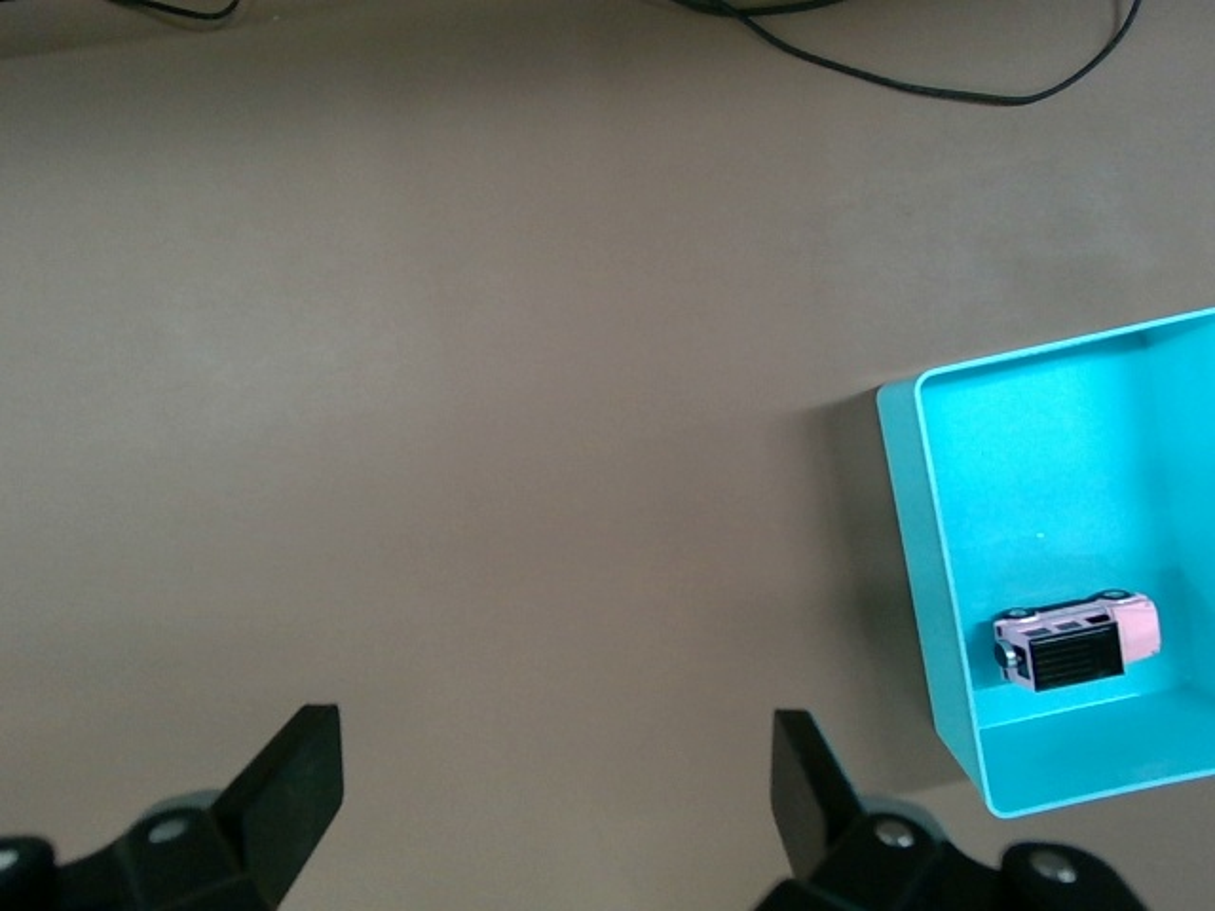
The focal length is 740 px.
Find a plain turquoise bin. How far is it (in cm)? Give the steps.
Position in the image: (910, 553)
Edges: (1043, 346), (1124, 792)
Size in pixels = √((1124 − 1043)² + (792 − 346)²) = 453 px
True size ≈ 33.9 cm
Distance from the camera = focal length × true size / size in pixels = 740 × 33.9 / 453 = 55.4 cm
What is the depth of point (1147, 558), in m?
0.608
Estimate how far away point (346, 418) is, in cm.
58.6
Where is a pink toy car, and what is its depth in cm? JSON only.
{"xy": [1079, 636], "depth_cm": 55.9}
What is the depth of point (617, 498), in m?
0.595
